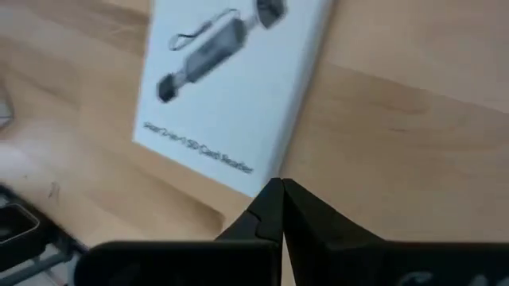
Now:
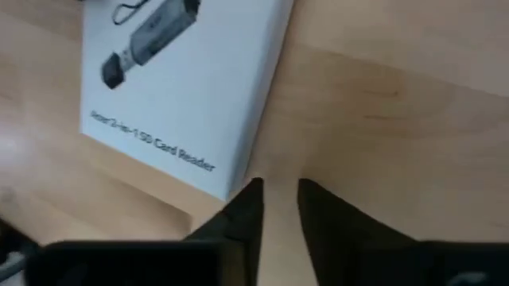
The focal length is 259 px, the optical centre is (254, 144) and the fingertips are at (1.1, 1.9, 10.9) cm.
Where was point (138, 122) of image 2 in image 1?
[186, 130]
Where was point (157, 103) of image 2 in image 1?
[205, 115]
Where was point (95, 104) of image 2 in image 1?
[150, 115]
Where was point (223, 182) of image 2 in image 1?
[259, 183]
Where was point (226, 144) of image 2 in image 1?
[265, 148]
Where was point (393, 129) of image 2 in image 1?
[414, 141]
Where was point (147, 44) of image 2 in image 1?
[201, 66]
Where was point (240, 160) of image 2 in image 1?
[274, 165]
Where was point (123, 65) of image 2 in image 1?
[177, 83]
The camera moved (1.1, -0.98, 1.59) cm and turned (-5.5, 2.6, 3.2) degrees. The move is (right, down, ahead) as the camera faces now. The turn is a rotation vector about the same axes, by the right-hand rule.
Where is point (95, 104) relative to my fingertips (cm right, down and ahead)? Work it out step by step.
Same point in image 1: (150, 115)
Lens distortion: small
Corrected for the turn = (150, 115) rotated by (5.5, -2.6, -3.2) degrees = (132, 95)
Parallax in x = 132 − 95 = 37 px
Pixels from centre = 132 − 254 = -122 px
Depth = (focal length × move right − pixels from centre × move ahead) ÷ parallax = (259 × 1.1 − (-122) × 1.59) ÷ 37 = (284.9 − (-193.98)) ÷ 37 = 478.88 ÷ 37 = 12.9 cm
Right of the camera = (x − centre x) × depth ÷ focal length = (95 − 254) × 12.9 ÷ 259 = -7.9 cm
Down from the camera = (y − centre y) × depth ÷ focal length = (104 − 144) × 12.9 ÷ 259 = -2.0 cm
Offset = (right, down, depth) − fingertips = (-7.9, -2.0, 12.9) − (1.1, 1.9, 10.9) = (-9.0, -3.9, 2.0) cm
Between the fingers? no
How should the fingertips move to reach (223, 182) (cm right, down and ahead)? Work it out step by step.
Same point in image 1: (259, 183)
Lens distortion: small
Corrected for the turn = (259, 183) rotated by (5.5, -2.6, -3.2) degrees = (249, 158)
Parallax in x = 249 − 223 = 26 px
Pixels from centre = 249 − 254 = -5 px
Depth = (focal length × move right − pixels from centre × move ahead) ÷ parallax = (259 × 1.1 − (-5) × 1.59) ÷ 26 = (284.9 − (-7.95)) ÷ 26 = 292.85 ÷ 26 = 11.3 cm
Right of the camera = (x − centre x) × depth ÷ focal length = (223 − 254) × 11.3 ÷ 259 = -1.4 cm
Down from the camera = (y − centre y) × depth ÷ focal length = (182 − 144) × 11.3 ÷ 259 = 1.7 cm
Offset = (right, down, depth) − fingertips = (-1.4, 1.7, 11.3) − (1.1, 1.9, 10.9) = (-2.5, -0.2, 0.4) cm
Between the fingers? maybe
